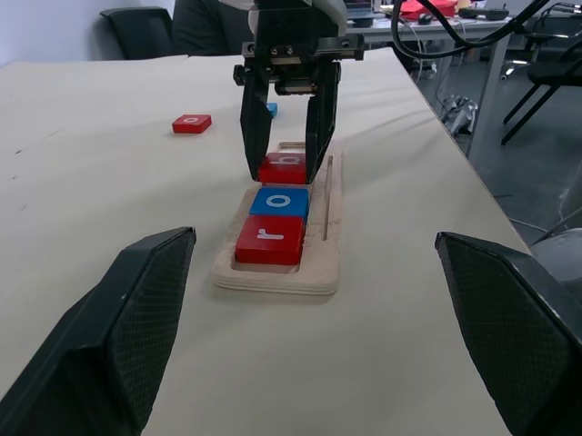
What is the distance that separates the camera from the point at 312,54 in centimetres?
20.6

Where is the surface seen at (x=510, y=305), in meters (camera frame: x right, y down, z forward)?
(0.043, 0.016, 0.068)

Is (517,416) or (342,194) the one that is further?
(342,194)

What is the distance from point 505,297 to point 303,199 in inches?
5.32

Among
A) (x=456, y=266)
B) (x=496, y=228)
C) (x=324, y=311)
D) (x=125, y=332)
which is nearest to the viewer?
(x=125, y=332)

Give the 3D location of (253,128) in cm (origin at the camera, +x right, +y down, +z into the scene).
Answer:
(-2.2, -5.5, 21.0)

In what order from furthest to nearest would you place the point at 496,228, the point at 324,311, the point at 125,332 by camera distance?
1. the point at 496,228
2. the point at 324,311
3. the point at 125,332

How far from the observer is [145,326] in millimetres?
67

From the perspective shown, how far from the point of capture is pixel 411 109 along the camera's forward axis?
1.244 feet

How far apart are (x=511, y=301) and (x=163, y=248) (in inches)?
2.82

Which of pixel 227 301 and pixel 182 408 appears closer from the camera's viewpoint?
pixel 182 408

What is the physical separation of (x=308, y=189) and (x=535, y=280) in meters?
0.153

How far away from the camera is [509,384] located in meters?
0.068

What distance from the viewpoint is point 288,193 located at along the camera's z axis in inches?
7.93

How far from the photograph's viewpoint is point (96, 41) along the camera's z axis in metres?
0.986

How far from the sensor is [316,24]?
0.205 m

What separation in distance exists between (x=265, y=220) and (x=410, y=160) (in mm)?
139

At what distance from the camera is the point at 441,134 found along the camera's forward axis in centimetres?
31.9

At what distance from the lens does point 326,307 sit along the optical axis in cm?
15.1

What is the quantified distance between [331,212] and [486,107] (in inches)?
58.36

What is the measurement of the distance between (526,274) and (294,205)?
0.440 ft

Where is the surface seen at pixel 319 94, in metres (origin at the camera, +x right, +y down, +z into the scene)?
(0.017, -0.073, 0.204)

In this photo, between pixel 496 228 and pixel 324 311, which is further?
pixel 496 228
